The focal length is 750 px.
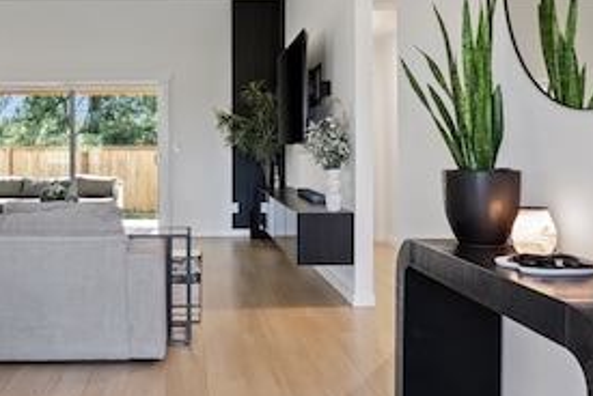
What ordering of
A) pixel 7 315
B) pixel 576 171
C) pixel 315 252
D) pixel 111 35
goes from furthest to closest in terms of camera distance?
pixel 111 35, pixel 315 252, pixel 7 315, pixel 576 171

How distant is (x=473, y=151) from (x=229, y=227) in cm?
662

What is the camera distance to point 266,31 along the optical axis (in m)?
9.00

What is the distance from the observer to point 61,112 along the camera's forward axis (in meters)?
8.73

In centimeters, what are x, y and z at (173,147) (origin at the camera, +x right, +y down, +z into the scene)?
(-149, -61, 890)

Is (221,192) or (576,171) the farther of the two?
(221,192)

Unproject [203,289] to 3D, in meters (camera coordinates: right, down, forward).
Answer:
(-0.72, 0.69, 5.70)

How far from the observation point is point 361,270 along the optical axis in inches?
202

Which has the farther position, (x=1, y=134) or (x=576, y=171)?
(x=1, y=134)

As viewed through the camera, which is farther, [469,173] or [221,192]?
[221,192]

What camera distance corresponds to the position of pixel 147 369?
365cm

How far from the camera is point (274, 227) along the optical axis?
6.46 meters

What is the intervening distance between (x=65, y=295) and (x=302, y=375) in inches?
47.5

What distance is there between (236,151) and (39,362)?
17.9ft

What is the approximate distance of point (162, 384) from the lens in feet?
11.3

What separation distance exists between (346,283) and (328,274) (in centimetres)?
59

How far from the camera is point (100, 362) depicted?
12.2 ft

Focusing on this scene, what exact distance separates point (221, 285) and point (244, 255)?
5.32 feet

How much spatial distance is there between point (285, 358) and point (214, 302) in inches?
55.8

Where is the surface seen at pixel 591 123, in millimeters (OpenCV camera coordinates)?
(861, -226, 2338)

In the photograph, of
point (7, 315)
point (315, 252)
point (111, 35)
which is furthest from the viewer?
point (111, 35)

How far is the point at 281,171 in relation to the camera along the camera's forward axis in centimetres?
838

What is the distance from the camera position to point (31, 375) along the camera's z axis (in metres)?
3.51
